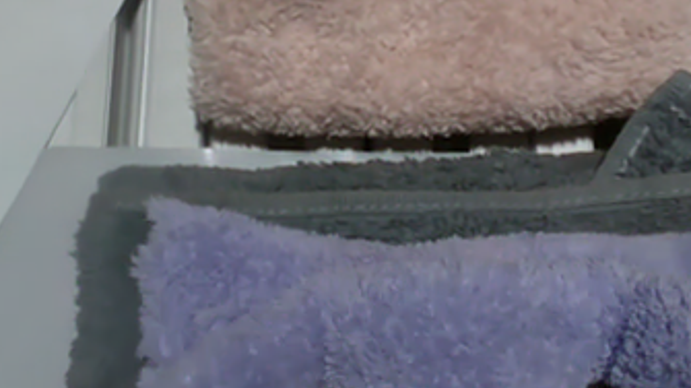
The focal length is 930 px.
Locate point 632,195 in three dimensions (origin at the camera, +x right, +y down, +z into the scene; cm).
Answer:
(6.6, 0.0, 21.9)

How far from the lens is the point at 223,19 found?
0.233 metres

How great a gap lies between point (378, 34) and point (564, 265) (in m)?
0.088

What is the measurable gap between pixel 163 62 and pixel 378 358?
131 mm

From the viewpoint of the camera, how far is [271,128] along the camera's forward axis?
24.9cm

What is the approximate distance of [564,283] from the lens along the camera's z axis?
0.179 m

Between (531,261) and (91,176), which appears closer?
(531,261)

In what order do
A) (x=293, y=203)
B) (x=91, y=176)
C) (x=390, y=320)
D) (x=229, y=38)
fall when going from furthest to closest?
(x=91, y=176) → (x=229, y=38) → (x=293, y=203) → (x=390, y=320)

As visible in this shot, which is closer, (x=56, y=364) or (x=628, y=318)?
(x=628, y=318)

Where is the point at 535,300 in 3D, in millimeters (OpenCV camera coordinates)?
(35, 20, 177)

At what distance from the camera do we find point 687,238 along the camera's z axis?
198mm

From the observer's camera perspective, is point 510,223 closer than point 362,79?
Yes

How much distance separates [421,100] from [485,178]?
0.028 m

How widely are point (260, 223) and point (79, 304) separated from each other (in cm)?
6.7

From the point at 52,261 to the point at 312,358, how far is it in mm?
107

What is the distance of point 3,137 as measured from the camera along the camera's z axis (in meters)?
0.259

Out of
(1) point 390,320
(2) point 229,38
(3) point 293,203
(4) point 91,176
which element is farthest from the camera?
(4) point 91,176

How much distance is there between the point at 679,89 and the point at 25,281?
0.175 m

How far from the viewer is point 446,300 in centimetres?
17.6

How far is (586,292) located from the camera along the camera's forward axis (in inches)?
7.05

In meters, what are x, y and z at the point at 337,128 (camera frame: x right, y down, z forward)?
(-0.002, -0.017, 0.249)

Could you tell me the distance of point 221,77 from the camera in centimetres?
23.8

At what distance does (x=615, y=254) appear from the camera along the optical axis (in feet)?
0.617
